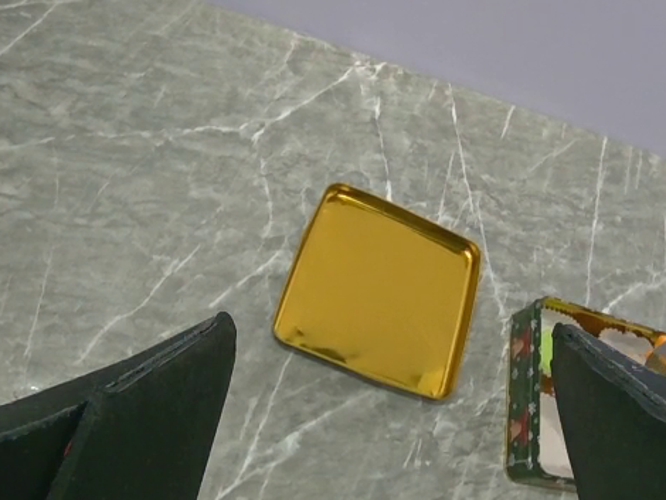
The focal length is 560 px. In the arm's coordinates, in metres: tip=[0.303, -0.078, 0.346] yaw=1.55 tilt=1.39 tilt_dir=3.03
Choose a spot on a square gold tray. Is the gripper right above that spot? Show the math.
Square gold tray: pixel (379, 295)
Where the gripper would land: (226, 475)
Error right in the picture: about 0.113 m
Error up in the picture: about 0.168 m
Picture right, in the arm's axes = (cos(yaw), sin(yaw)) = (cos(1.55), sin(1.55)) = (0.021, 1.000)
Picture up, in the arm's axes = (-sin(yaw), cos(yaw)) = (-1.000, 0.021)
Move = error right * picture right + error up * picture up = 0.113 * (0.021, 1.000) + 0.168 * (-1.000, 0.021) = (-0.166, 0.117) m
Goal = tip + move = (0.303, -0.078) + (-0.166, 0.117) = (0.137, 0.039) m
Distance to move = sqrt((-0.166)^2 + 0.117^2) = 0.203 m
Lined up (within 0.02 m)? 0.203 >= 0.02, so no
